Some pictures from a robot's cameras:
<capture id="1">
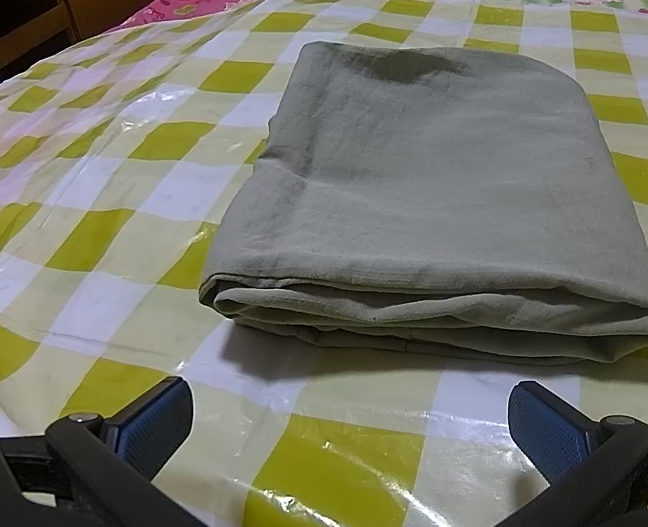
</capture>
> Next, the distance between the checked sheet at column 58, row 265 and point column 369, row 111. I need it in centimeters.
21.8
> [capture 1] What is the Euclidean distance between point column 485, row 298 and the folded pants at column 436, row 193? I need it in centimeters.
8.7
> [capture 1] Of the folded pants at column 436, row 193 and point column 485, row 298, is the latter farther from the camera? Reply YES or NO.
NO
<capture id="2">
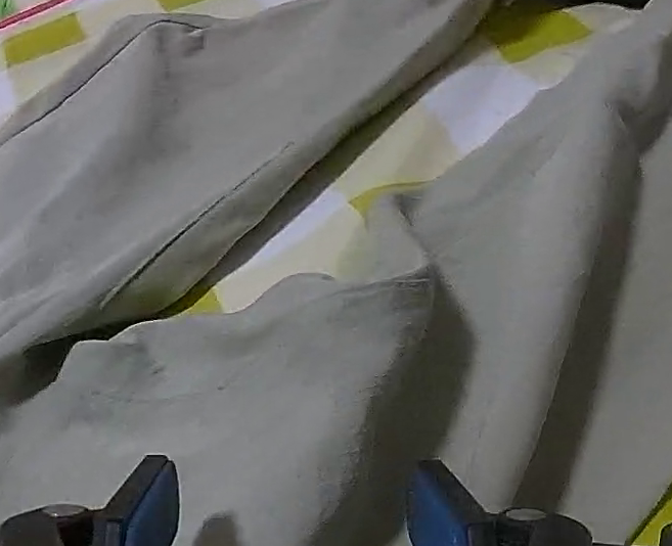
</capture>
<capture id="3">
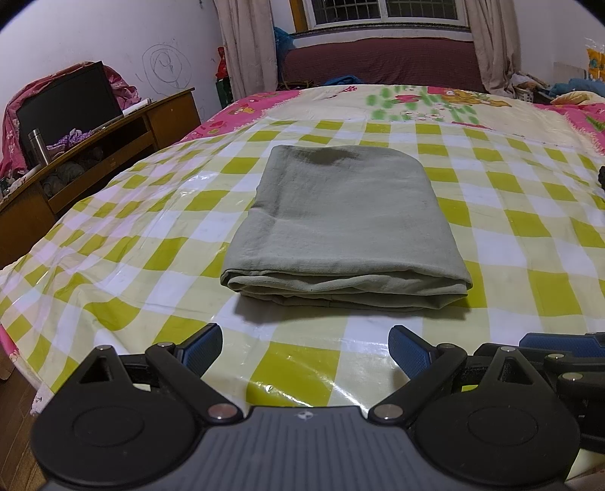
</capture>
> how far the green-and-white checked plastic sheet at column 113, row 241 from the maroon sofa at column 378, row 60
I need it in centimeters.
209.5
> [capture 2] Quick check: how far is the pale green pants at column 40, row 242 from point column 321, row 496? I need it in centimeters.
16.5
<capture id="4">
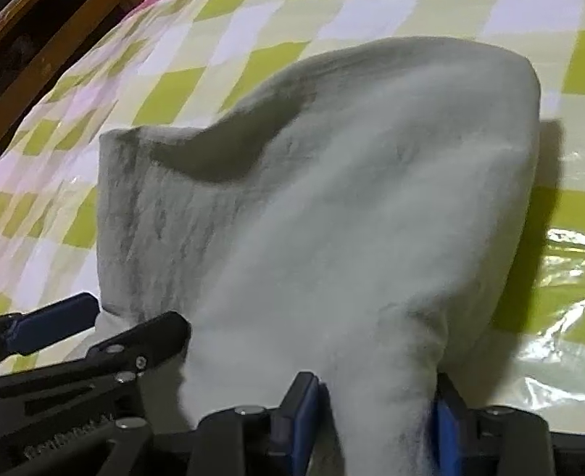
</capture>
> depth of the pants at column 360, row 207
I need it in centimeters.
16.7
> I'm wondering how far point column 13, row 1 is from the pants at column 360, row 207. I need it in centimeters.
154.6
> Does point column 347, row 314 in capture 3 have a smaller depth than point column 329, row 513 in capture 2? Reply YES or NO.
NO
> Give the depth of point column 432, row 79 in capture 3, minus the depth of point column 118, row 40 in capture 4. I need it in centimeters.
85.1
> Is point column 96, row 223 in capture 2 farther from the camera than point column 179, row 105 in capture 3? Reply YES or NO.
NO
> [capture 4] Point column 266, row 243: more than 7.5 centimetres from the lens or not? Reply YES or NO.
YES
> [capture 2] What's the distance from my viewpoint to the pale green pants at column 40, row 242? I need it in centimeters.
26.9
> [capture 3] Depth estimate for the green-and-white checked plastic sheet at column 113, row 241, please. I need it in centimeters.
38.5
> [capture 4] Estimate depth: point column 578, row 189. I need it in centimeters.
16.7
